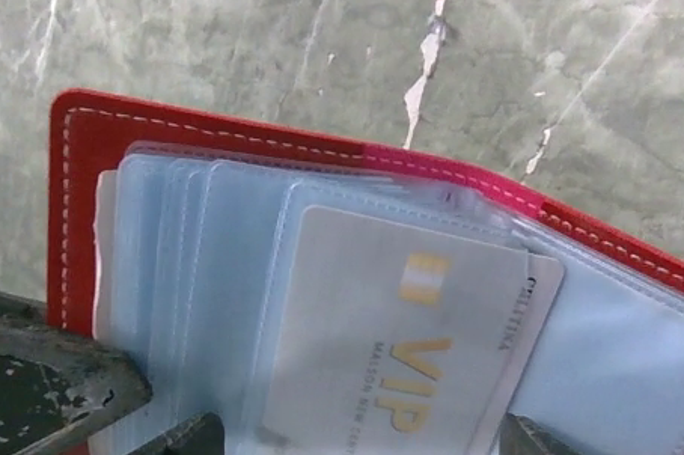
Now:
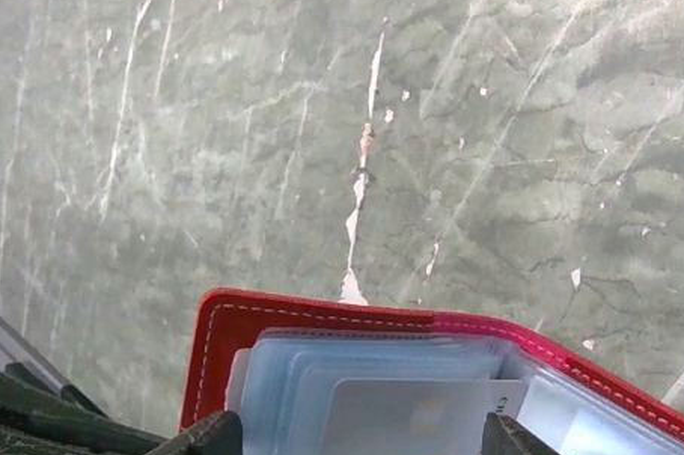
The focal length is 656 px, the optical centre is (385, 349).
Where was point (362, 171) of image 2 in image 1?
[437, 21]
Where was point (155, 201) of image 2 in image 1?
[116, 59]
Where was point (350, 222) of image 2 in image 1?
[411, 95]
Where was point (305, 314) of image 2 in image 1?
moved
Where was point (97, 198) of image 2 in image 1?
[31, 54]
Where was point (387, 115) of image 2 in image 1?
out of view
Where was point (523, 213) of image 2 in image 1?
out of view
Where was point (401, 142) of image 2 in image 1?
out of view
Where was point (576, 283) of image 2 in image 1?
out of view
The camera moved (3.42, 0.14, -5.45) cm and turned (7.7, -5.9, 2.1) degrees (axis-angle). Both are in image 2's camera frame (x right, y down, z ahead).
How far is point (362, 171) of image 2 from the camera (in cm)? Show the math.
Match in image 1: (437, 21)
Lens distortion: small
With the camera's turn undone = (437, 21) rotated by (-7.7, 5.9, -2.1) degrees = (491, 119)
Shift in x = 491 - 362 = 129 px
Pixels from centre = 491 - 385 = 106 px
Depth = (focal length * move right - pixels from centre * move ahead) / shift = (656 * 3.42 - 106 * (-5.45)) / 129 = (2243.52 - (-577.7)) / 129 = 2821.22 / 129 = 21.9 cm
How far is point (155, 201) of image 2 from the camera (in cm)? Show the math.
Match in image 1: (116, 59)
Lens distortion: small
With the camera's turn undone = (116, 59) rotated by (-7.7, 5.9, -2.1) degrees = (194, 175)
Shift in x = 194 - 155 = 39 px
Pixels from centre = 194 - 385 = -191 px
Depth = (focal length * move right - pixels from centre * move ahead) / shift = (656 * 3.42 - (-191) * (-5.45)) / 39 = (2243.52 - 1040.95) / 39 = 1202.57 / 39 = 30.8 cm
